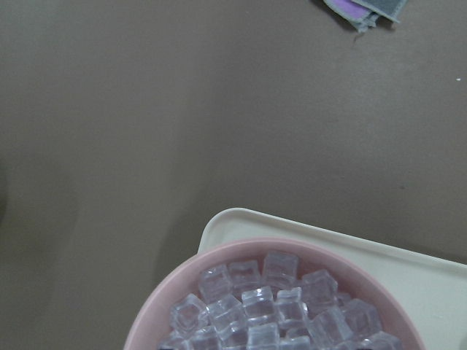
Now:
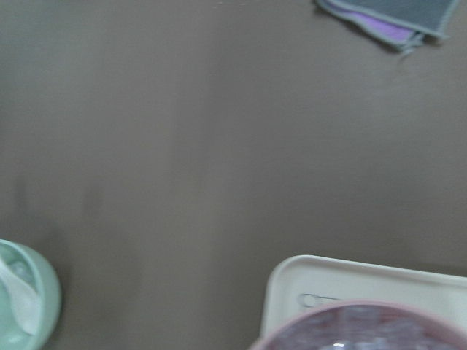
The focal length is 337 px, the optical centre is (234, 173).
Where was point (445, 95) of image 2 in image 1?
[389, 76]
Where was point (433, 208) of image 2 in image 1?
[360, 179]
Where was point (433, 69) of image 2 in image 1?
[383, 51]
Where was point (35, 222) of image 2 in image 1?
out of view
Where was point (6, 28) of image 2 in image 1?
out of view
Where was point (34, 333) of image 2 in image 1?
out of view
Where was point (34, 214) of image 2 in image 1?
out of view
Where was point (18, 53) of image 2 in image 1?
out of view
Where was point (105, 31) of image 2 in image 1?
out of view
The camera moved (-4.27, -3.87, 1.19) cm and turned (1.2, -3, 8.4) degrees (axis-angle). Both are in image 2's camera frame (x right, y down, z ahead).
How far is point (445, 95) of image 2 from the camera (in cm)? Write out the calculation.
Match in image 1: (389, 76)
Lens distortion: small
Corrected for the turn = (389, 76) rotated by (-1.2, 3, -8.4) degrees = (394, 58)
Shift in x = 394 - 445 = -51 px
Pixels from centre = 394 - 234 = 160 px
Depth = (focal length · move right - pixels from centre · move ahead) / shift = (337 · (-4.27) - 160 · 1.19) / (-51) = (-1438.99 - 190.4) / (-51) = -1629.39 / (-51) = 31.9 cm
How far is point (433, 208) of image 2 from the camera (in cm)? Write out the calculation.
Match in image 1: (360, 179)
Lens distortion: small
Corrected for the turn = (360, 179) rotated by (-1.2, 3, -8.4) degrees = (381, 166)
Shift in x = 381 - 433 = -52 px
Pixels from centre = 381 - 234 = 147 px
Depth = (focal length · move right - pixels from centre · move ahead) / shift = (337 · (-4.27) - 147 · 1.19) / (-52) = (-1438.99 - 174.93) / (-52) = -1613.92 / (-52) = 31.0 cm
